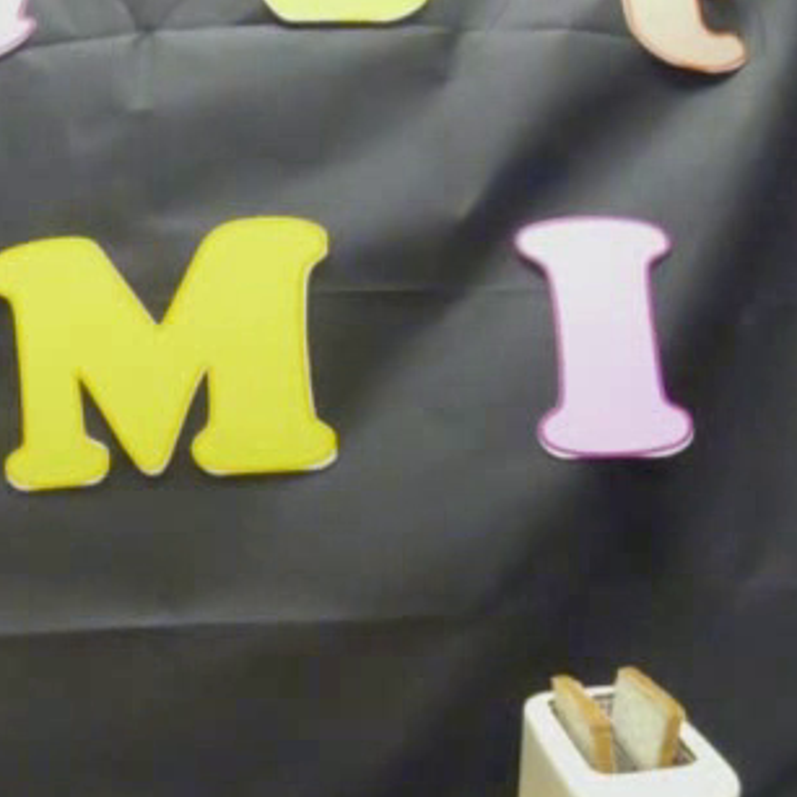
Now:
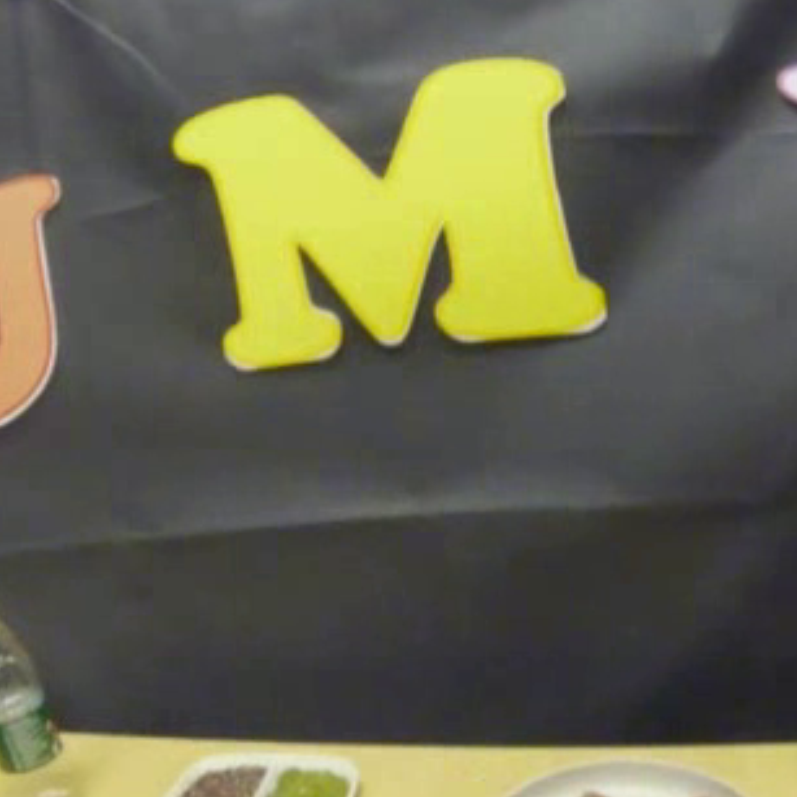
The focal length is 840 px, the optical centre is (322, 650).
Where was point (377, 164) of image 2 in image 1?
[157, 310]
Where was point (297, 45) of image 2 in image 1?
[107, 185]
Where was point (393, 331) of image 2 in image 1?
[154, 462]
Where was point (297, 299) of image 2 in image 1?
[73, 429]
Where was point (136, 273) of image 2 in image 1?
out of view
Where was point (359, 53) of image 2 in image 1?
[160, 198]
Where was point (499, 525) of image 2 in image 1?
[232, 635]
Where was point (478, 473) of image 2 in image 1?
[215, 590]
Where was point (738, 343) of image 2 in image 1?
[449, 480]
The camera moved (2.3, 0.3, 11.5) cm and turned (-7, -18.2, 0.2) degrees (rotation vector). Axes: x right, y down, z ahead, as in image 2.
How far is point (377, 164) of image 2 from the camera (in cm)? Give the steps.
In image 1: (157, 310)
Lens distortion: too large to triangulate
Depth ≈ 63.4 cm
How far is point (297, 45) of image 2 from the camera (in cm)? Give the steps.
In image 1: (107, 185)
Lens distortion: too large to triangulate
Depth ≈ 59.2 cm
